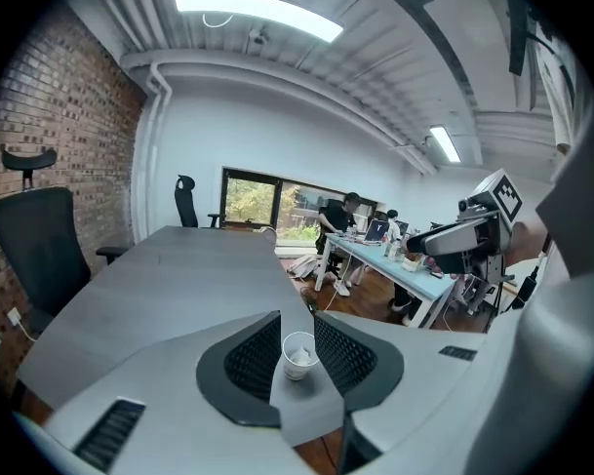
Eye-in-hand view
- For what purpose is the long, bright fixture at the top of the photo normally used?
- Lighting the room
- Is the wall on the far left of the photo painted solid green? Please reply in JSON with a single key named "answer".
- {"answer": "no"}
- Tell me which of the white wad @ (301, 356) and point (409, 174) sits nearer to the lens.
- That's the white wad @ (301, 356).
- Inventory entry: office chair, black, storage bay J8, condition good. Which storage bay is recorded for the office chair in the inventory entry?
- Bay J8
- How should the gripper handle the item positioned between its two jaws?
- It should be gripped gently and kept upright so that it is not crushed and its contents do not spill.
